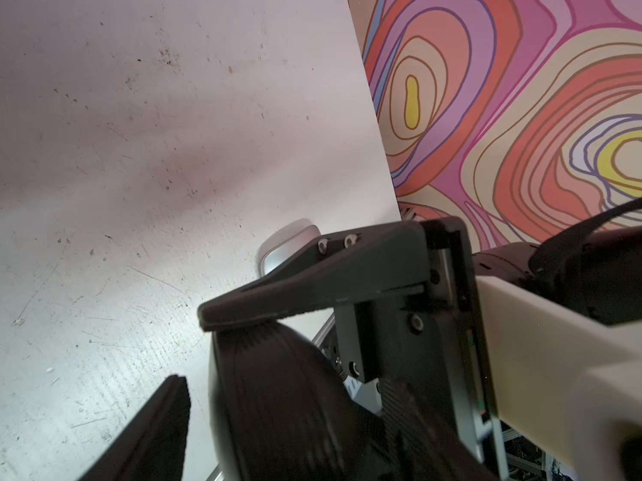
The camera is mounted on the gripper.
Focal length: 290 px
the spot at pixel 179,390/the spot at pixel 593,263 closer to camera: the spot at pixel 179,390
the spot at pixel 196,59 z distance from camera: 0.27 m
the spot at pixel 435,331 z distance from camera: 0.11 m
